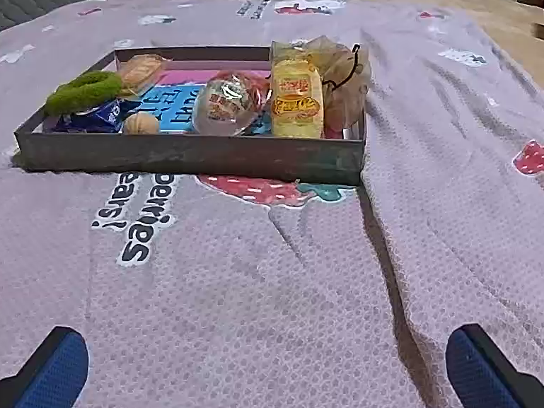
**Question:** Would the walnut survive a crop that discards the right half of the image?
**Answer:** Yes.

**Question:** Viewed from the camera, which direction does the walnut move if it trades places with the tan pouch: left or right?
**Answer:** Right.

